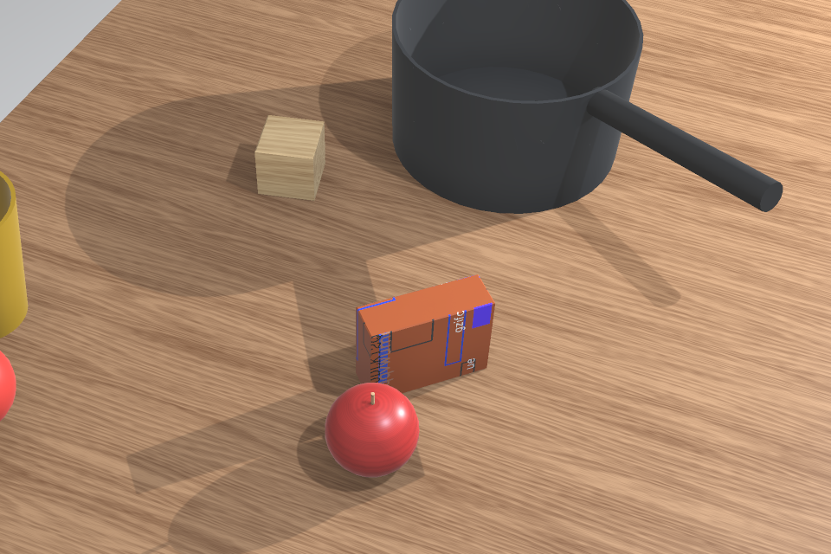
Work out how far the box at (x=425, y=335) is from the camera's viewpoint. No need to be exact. ~78 centimeters.
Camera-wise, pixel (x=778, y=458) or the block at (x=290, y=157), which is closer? Pixel (x=778, y=458).
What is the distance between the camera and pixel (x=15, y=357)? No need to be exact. ~83 centimeters.
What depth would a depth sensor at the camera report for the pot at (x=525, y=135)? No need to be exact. ~89 centimeters.
